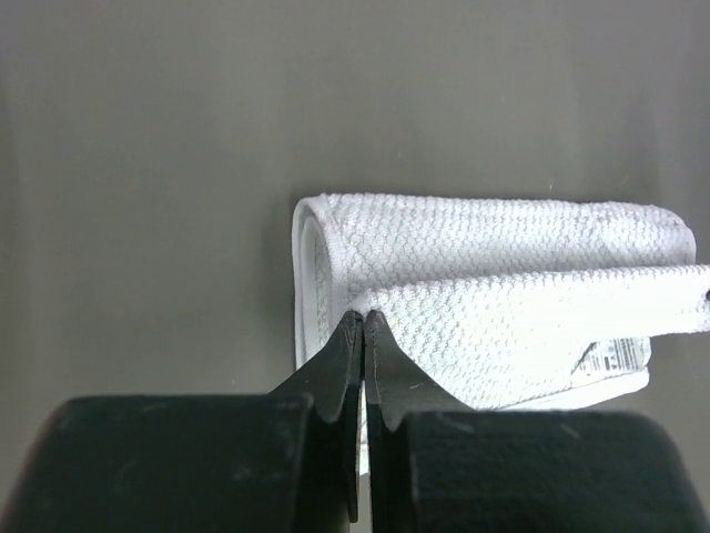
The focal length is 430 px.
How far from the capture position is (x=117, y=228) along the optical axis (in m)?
0.167

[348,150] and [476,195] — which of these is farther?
[476,195]

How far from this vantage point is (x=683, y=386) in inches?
12.81

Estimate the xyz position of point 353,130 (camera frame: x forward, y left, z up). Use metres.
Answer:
(0.210, 0.004, 0.066)

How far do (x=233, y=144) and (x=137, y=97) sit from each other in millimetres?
40

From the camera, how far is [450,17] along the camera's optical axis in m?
0.235

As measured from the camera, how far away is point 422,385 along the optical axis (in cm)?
8.4

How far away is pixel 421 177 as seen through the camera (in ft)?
0.741

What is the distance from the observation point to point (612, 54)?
0.293 m

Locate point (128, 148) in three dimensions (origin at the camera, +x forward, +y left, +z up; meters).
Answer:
(0.169, 0.091, 0.047)

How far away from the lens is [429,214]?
0.197 metres

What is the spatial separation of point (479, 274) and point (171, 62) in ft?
0.522

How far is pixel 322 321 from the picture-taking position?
0.623ft

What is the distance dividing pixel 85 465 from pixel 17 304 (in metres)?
0.160

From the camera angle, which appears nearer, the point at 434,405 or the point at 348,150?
the point at 434,405

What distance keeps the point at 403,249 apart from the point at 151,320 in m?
0.106

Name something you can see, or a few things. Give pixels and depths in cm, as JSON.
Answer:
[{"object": "label", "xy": [611, 355], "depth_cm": 26.2}]

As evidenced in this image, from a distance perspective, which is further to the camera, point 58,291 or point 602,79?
point 602,79
